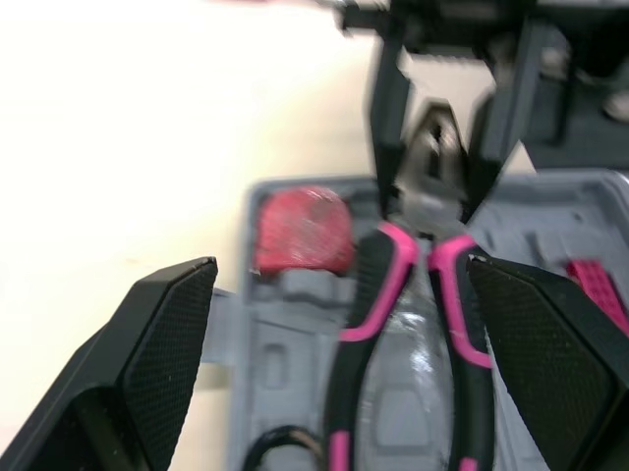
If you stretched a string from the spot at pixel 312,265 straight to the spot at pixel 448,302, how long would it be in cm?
11.5 centimetres
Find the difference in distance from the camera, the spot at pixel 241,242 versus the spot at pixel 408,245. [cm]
11.2 centimetres
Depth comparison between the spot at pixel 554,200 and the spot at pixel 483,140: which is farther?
The spot at pixel 554,200
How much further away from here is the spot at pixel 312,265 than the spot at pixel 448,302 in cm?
10.5 centimetres
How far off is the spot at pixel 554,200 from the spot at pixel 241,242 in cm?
21.0 centimetres
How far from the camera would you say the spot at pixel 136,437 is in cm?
6.1 centimetres
